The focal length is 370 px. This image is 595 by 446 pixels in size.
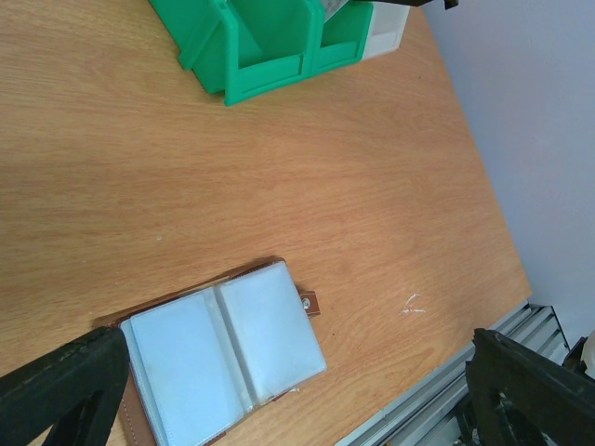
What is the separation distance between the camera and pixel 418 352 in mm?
411

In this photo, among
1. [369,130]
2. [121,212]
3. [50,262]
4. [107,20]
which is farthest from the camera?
[369,130]

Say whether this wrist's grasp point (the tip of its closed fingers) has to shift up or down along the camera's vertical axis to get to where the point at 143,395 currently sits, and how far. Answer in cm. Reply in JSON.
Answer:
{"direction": "down", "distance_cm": 7.4}

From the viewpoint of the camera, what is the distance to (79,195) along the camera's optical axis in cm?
24.4

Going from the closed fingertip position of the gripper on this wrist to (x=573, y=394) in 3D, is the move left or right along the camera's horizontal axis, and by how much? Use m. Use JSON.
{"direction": "right", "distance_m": 0.046}

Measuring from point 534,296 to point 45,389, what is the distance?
81.1 cm

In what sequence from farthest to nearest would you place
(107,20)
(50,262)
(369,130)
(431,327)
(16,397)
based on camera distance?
1. (369,130)
2. (431,327)
3. (107,20)
4. (50,262)
5. (16,397)

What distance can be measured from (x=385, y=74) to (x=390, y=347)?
1.329ft

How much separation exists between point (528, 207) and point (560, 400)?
2.400ft

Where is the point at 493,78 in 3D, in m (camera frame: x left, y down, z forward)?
(-0.386, -0.276, 0.701)

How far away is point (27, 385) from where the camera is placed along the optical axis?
2.51 inches

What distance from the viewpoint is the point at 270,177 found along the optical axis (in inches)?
13.92

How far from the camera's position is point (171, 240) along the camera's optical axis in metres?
0.275

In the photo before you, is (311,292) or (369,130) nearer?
(311,292)

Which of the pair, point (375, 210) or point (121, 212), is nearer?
point (121, 212)

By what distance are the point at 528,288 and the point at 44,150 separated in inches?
29.13

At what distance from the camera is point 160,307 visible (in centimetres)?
24.5

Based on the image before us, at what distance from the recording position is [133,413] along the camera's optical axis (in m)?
0.222

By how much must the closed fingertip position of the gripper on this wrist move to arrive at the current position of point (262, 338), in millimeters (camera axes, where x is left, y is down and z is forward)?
(25, 57, 182)

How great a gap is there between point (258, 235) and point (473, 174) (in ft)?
1.618

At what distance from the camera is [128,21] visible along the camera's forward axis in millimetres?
309

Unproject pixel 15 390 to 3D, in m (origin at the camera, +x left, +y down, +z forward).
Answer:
(0.048, 0.029, 0.062)

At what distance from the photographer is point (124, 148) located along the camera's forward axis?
0.897 ft

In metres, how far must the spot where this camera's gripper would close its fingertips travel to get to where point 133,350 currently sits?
0.172

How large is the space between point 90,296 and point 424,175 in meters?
0.463

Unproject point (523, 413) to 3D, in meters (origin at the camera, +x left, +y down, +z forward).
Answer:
(-0.047, 0.040, 0.074)
